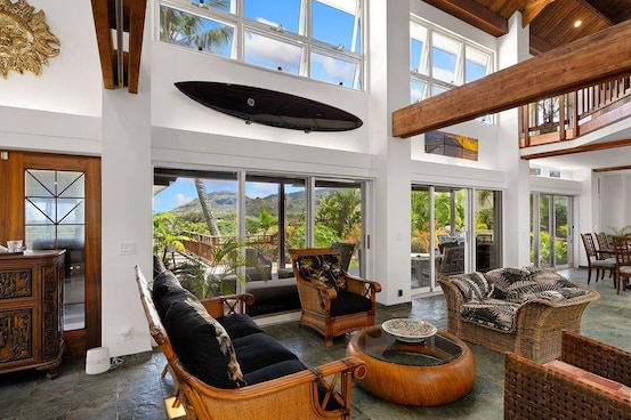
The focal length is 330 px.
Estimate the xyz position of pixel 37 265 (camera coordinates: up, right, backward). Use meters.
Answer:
(-0.48, -2.38, -2.89)

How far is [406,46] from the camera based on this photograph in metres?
5.52

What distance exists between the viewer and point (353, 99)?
545 centimetres

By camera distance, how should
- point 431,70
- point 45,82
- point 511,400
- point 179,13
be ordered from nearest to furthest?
point 511,400
point 45,82
point 179,13
point 431,70

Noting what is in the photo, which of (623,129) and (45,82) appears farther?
(623,129)

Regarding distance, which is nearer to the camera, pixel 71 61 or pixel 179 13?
pixel 71 61

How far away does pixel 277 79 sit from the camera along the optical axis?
4.84 metres

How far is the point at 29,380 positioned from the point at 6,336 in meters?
0.47

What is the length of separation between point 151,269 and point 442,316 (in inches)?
153

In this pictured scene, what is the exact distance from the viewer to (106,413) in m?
2.42

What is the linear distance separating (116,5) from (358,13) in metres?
4.69

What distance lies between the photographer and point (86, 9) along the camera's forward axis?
3.61m

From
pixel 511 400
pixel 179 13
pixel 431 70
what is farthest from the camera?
pixel 431 70

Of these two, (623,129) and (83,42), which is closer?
(83,42)

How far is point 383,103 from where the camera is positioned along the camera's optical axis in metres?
5.32

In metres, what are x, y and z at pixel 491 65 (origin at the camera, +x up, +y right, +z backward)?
(3.23, 3.96, -7.43)

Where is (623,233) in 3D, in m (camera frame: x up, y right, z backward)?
(-0.67, 8.77, -9.07)

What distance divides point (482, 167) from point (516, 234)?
63.2 inches

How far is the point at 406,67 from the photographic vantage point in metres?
5.50

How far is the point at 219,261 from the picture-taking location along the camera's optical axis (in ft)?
12.8

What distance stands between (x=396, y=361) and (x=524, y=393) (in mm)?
962

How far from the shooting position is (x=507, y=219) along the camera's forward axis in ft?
22.8

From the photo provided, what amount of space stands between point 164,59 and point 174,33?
1.43ft
